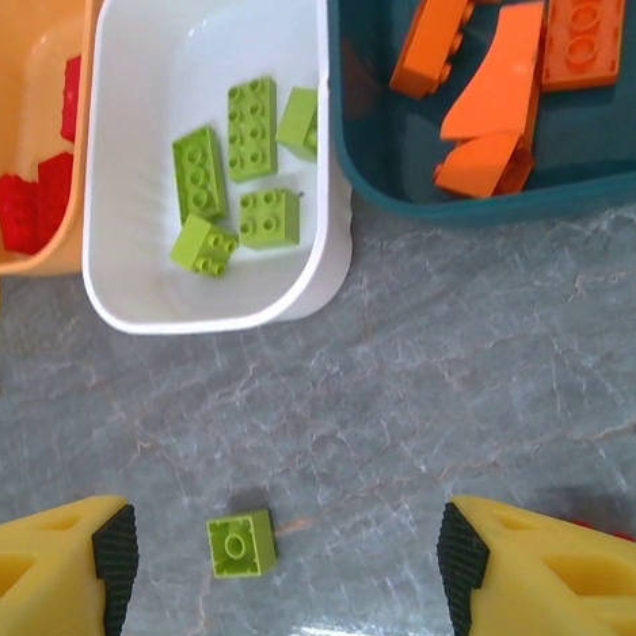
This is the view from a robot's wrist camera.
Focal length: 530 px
which way to nudge the arm for the green brick at column 242, row 539, left or right -> Left
Tell me how to nudge the arm so it's aiming right at the white container at column 172, row 57. Give it in cm. Roughly is fine. -> Left by 8 centimeters, then up by 8 centimeters
Would the gripper have to move left or right to meet the orange lego at column 488, row 166? -> Right
What's the depth to the white container at column 172, row 57? Give it in cm. Roughly is fine. -> 38 centimeters
